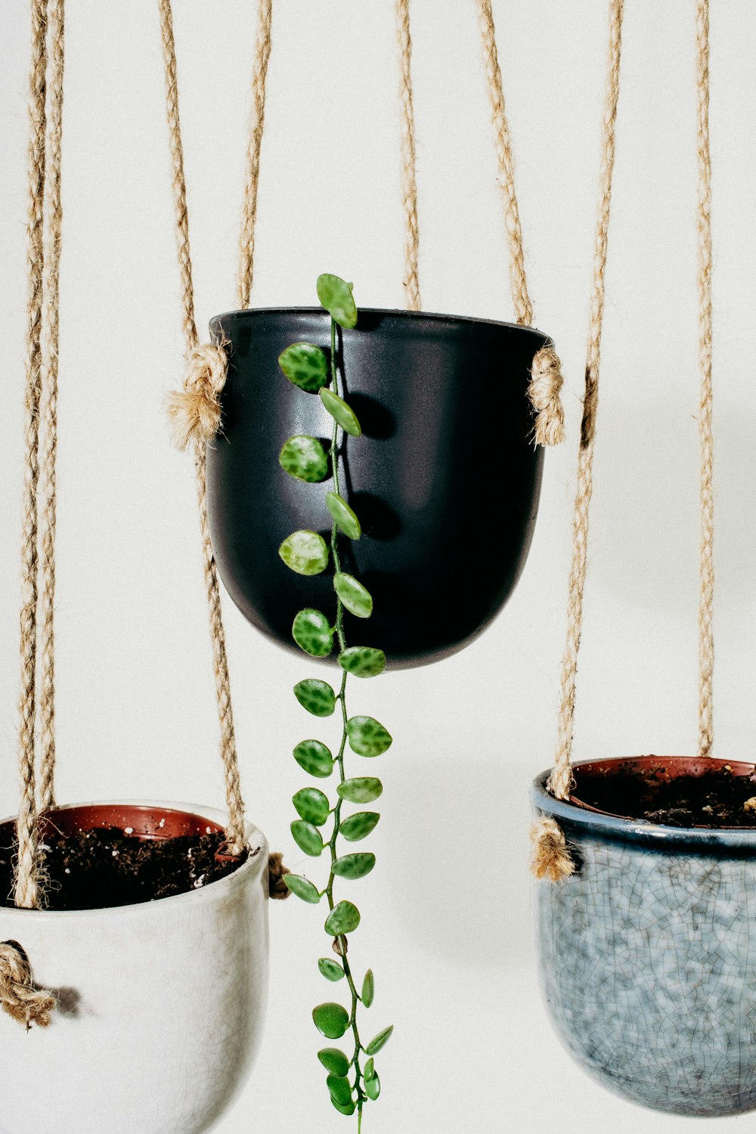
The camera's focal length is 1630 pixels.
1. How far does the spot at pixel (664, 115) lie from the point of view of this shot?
It's about 96.3 centimetres away.
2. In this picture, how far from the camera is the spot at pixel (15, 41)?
The depth is 97.9 centimetres.
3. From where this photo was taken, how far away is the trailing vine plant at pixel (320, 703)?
Roughly 64.5 centimetres.
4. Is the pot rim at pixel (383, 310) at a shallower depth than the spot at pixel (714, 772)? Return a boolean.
true
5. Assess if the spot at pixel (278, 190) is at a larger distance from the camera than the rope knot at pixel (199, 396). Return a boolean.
true
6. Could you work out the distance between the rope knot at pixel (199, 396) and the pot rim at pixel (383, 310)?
approx 8.9 centimetres
